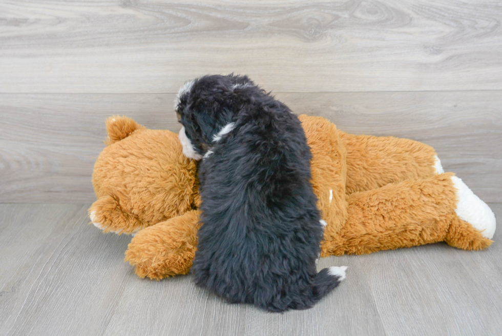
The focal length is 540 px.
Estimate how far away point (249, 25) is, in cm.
81.1
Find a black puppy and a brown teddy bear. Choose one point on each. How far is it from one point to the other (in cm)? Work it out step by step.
Black puppy: at (252, 196), depth ≈ 63.6 cm
Brown teddy bear: at (340, 182), depth ≈ 74.5 cm
Gap across the image ≈ 12.4 cm
Depth gap = 74.5 - 63.6 = 10.9 cm
Straight-line distance = sqrt(gap across the image^2 + depth gap^2) = sqrt(12.4^2 + 10.9^2) = 16.5 cm
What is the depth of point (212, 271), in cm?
64.8
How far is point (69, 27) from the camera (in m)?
0.83
